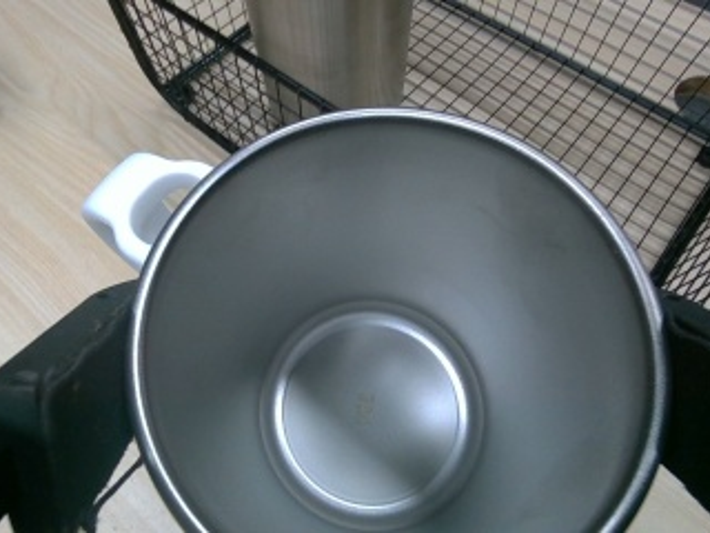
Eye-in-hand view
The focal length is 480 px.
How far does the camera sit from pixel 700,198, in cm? Roughly 29.2 centimetres from the viewpoint.
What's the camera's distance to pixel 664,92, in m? It's 0.329 metres away.
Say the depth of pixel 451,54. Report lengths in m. 0.342 metres from the camera.
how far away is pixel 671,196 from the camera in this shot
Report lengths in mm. The depth is 294 millimetres.
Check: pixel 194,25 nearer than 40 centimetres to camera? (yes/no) Yes
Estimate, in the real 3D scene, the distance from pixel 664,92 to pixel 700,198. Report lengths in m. The distance is about 0.085 metres.
